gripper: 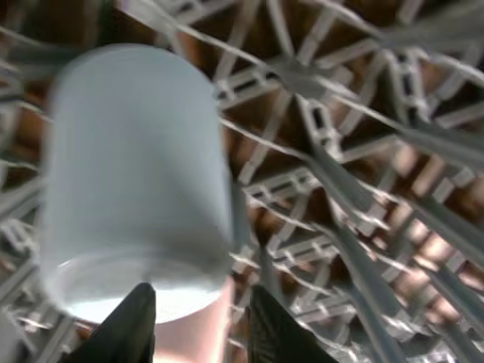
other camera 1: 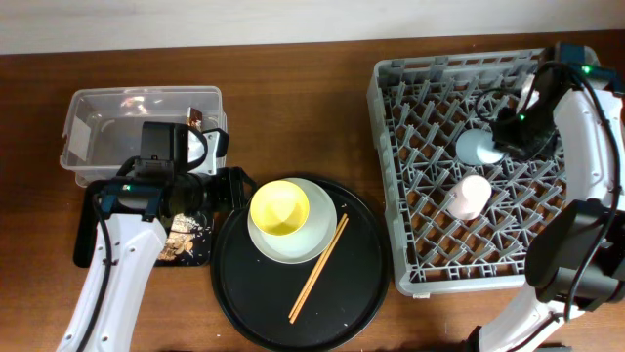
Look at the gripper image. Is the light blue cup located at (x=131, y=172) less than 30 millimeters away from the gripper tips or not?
no
